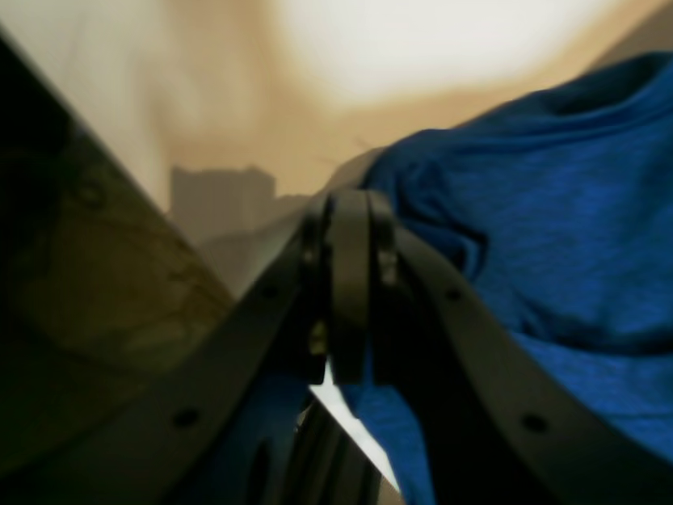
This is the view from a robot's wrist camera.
The depth of the surface at 94,94 is 178 mm.
Of the surface at 481,107 and the surface at 226,241, the one farther from the camera is the surface at 226,241.
The camera is separated from the surface at 502,308 by 145 mm.
A straight line from the surface at 502,308 to the surface at 140,6 would be 170 mm long.
The surface at 140,6 sits 169 mm from the camera.
